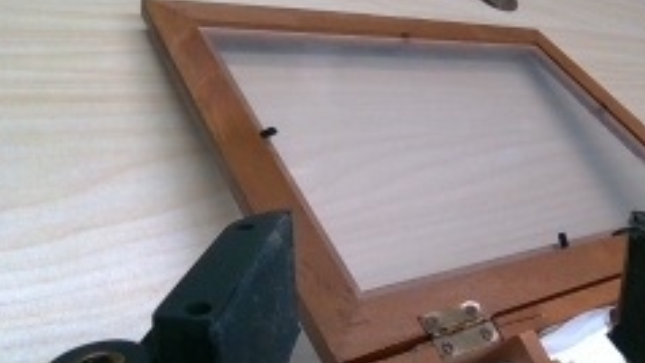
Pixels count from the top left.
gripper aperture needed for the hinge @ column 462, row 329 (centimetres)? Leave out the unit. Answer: 1.5
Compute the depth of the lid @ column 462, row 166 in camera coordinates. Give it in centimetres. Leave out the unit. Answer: 31.0
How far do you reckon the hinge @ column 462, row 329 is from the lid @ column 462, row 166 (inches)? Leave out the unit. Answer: 5.6
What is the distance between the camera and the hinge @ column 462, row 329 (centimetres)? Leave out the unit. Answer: 18.2
